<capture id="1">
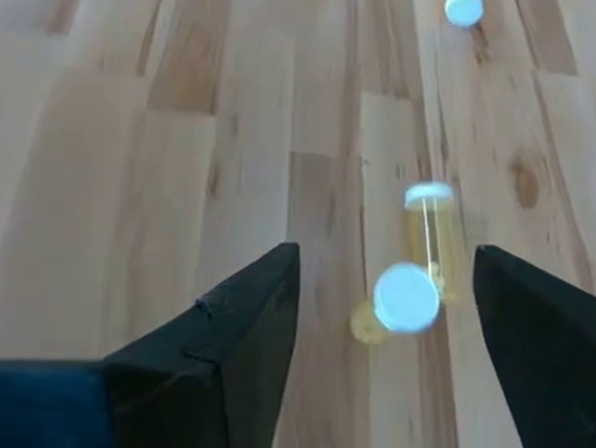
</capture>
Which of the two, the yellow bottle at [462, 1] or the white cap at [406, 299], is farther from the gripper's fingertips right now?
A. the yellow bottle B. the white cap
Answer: A.
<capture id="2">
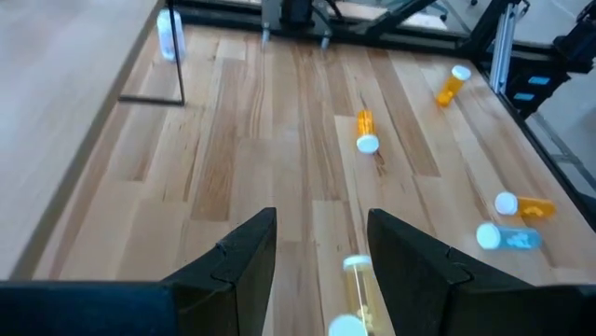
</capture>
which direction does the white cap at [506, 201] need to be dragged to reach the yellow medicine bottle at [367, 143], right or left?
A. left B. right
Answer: A.
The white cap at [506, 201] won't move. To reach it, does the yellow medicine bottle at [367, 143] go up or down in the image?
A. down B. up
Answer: A.
